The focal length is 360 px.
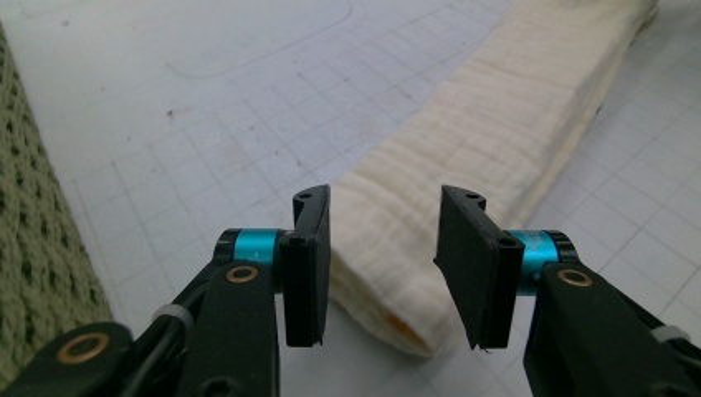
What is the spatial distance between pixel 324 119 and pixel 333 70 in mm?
47

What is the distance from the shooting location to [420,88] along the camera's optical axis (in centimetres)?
21.9

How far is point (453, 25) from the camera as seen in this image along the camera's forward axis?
0.853ft

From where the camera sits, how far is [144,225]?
6.54 inches

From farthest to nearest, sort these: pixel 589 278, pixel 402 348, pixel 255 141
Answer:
pixel 255 141, pixel 402 348, pixel 589 278

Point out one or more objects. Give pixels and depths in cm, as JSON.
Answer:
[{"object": "cloth", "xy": [495, 124], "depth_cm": 17.1}]

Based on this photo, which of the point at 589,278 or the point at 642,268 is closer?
the point at 589,278

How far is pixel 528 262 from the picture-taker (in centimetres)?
7.5

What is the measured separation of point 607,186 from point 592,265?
48 mm

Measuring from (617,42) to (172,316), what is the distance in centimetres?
26.9

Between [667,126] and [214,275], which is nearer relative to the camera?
[214,275]

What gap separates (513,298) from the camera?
2.84 inches

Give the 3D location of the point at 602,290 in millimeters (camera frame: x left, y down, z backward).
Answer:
(-45, 16, -64)

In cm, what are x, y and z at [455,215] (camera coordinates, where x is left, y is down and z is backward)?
(-2.7, 0.4, -9.1)

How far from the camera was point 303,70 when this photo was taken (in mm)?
232

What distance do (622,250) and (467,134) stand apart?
0.276 ft

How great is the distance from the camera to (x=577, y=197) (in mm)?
172

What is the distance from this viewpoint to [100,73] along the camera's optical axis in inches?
9.28
